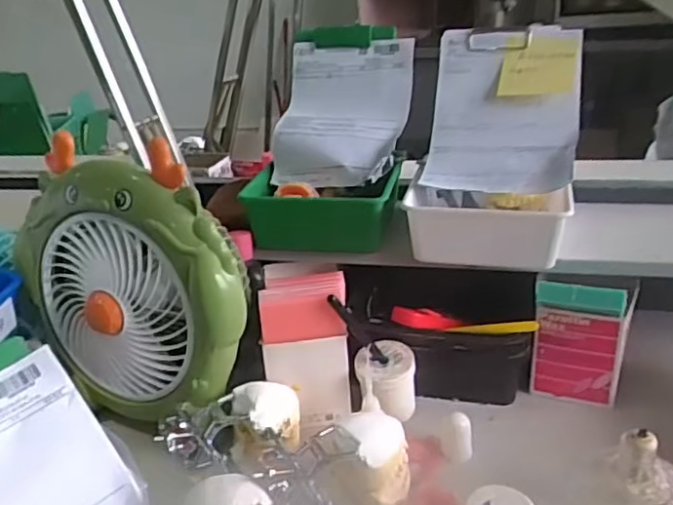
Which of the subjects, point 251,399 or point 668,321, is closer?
point 251,399

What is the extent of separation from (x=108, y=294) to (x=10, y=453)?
0.188 m

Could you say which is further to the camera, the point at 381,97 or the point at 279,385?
the point at 381,97

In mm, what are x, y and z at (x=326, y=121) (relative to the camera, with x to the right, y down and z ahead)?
(-12, -148, 710)

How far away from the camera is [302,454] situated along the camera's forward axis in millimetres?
492

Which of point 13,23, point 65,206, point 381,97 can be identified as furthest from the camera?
point 13,23

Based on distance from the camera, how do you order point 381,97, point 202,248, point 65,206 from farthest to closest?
point 381,97
point 65,206
point 202,248

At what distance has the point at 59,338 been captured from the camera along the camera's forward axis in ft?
2.033

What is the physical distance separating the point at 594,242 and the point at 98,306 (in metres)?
0.817

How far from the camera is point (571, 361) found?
60.4 cm

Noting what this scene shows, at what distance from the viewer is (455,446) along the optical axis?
54.8cm

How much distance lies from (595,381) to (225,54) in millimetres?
657

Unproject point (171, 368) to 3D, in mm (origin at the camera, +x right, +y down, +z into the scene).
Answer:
(-152, 106, 578)

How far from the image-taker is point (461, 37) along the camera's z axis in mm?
650

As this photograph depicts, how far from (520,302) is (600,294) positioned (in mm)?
84

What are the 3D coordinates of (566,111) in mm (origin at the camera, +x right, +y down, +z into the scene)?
(219, -134, 598)

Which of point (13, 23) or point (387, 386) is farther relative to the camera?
point (13, 23)

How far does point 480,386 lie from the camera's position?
0.611 metres

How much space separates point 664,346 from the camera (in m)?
0.613

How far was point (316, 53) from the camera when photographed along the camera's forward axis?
28.43 inches

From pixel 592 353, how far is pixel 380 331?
7.89 inches

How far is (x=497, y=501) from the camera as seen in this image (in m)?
0.460

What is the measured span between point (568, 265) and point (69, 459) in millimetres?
437
